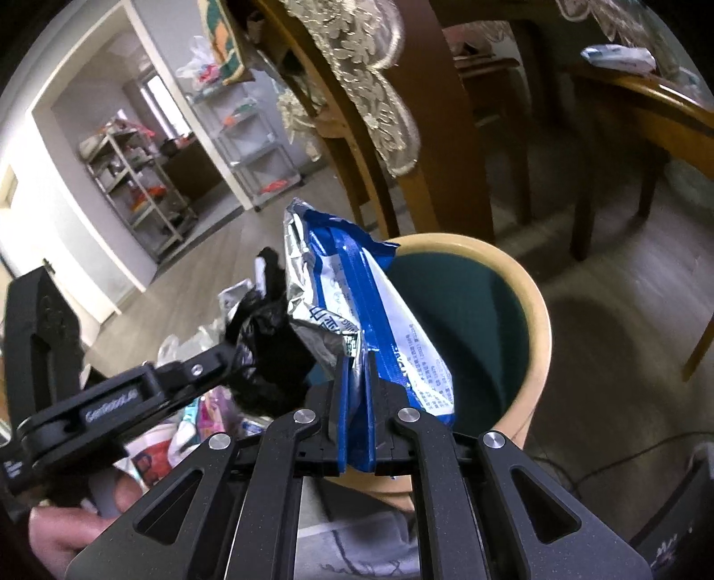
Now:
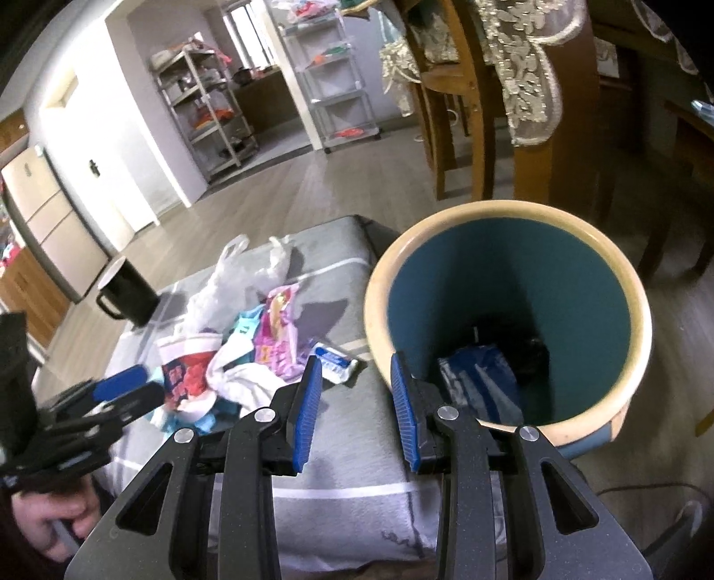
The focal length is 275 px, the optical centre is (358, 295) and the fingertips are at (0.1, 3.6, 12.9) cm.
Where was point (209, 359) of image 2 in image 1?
[168, 446]
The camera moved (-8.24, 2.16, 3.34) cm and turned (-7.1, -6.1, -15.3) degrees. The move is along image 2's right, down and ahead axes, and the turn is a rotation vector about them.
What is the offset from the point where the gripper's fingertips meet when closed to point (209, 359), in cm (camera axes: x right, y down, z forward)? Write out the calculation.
In image 1: (168, 446)
Lens distortion: too large to triangulate
Estimated depth ≈ 22.5 cm
Right of the camera ≈ -13.8 cm
Down from the camera ≈ 6.0 cm
From the fingertips = (right, down, depth) - fingertips = (-13.8, 6.0, 22.5) - (0.1, 3.6, 12.9) = (-13.9, 2.4, 9.6) cm
Would closing now pinch that exact spot? no
